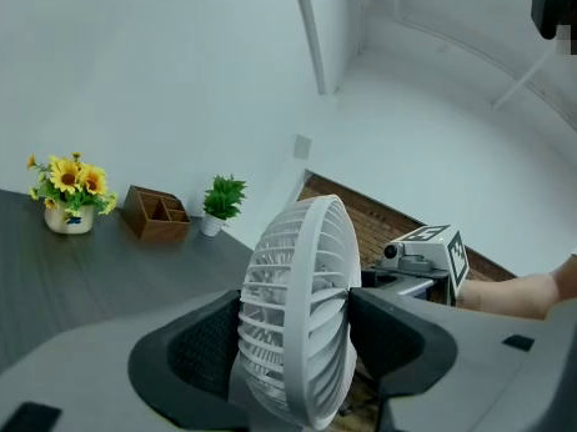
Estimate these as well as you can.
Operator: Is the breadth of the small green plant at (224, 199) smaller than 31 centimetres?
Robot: yep
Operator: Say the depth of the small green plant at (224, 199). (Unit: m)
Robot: roughly 0.780 metres
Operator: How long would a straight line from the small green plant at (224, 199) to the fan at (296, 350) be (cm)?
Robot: roughly 78.3 centimetres
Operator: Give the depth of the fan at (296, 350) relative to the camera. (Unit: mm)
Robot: roughly 55 millimetres
